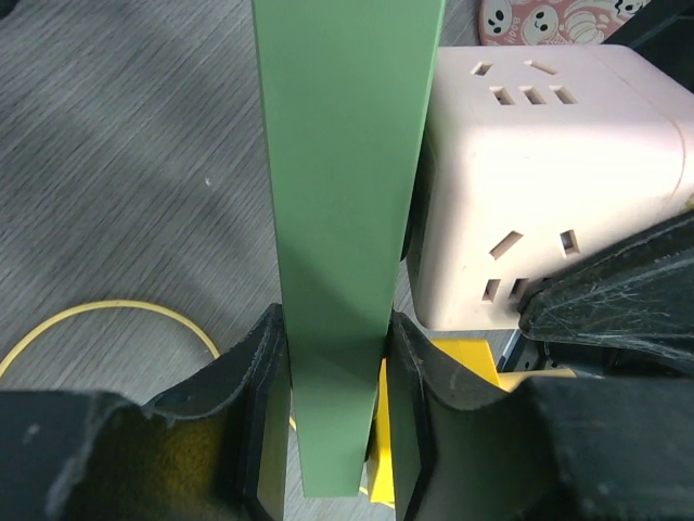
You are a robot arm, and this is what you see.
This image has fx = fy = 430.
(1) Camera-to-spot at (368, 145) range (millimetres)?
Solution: 79 mm
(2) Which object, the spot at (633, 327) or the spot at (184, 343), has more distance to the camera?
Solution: the spot at (184, 343)
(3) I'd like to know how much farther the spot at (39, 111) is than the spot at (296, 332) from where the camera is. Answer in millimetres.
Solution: 66 mm
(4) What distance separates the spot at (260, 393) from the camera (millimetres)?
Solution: 82 mm
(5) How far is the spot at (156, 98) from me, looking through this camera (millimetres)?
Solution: 208 mm
